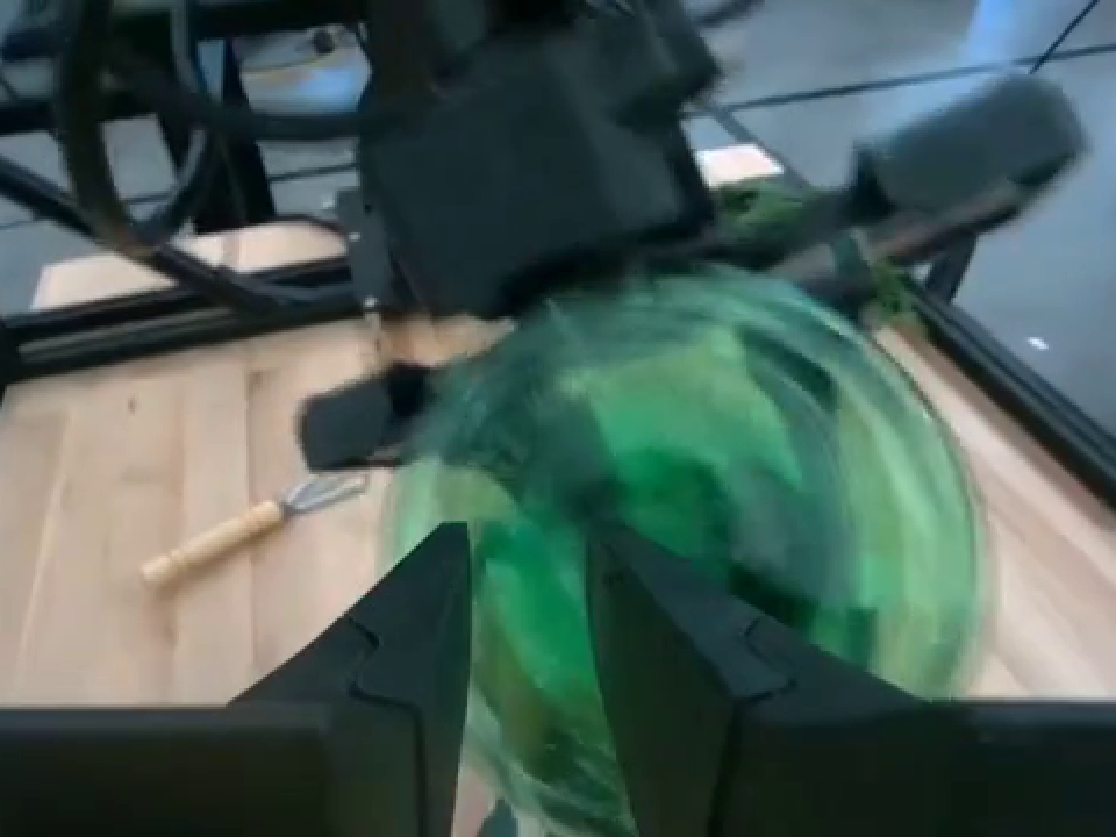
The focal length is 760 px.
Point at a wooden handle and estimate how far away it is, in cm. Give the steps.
Position in the image: (263, 519)
Edge pixels: (145, 579), (283, 508)
Size in the image = √((283 - 145)² + (579 - 508)²) = 155 px
True size ≈ 9.3 cm
Depth = focal length · true size / size in the image = 760 · 9.3 / 155 = 45.6 cm
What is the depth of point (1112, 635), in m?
0.404
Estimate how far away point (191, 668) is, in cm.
42.9
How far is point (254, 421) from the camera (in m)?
0.570
